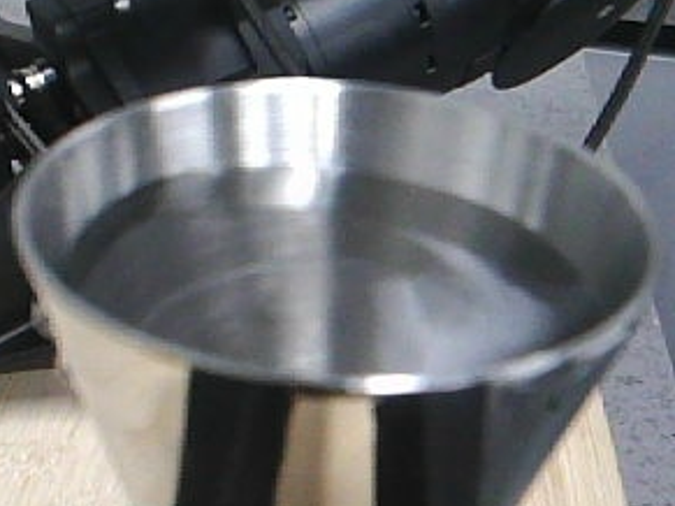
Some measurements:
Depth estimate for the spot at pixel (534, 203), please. 4.0in
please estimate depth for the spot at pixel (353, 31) 11.9in
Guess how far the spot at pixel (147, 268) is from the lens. 4.1in
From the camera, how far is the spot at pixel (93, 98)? 11.2in
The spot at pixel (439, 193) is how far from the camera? 4.2in
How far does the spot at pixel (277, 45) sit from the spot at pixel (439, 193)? 7.7in
